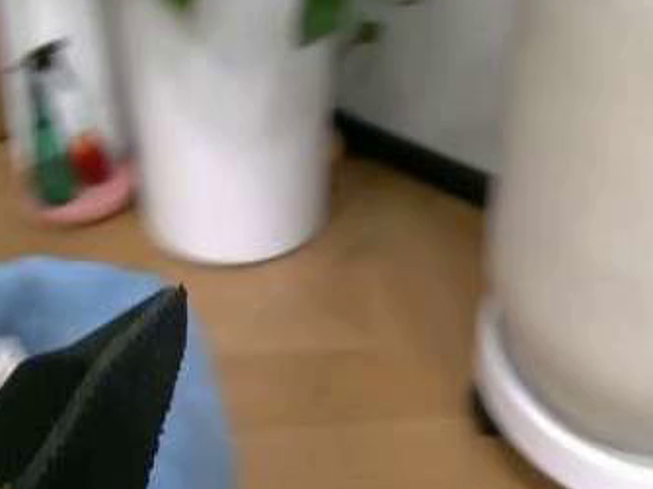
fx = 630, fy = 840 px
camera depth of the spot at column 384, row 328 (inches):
40
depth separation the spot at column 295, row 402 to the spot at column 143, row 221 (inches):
14
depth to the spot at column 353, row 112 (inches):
58
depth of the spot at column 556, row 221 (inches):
25
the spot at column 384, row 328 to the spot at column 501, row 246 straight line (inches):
12
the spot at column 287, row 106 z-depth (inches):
42
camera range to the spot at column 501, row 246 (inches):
30
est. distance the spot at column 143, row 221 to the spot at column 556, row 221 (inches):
33
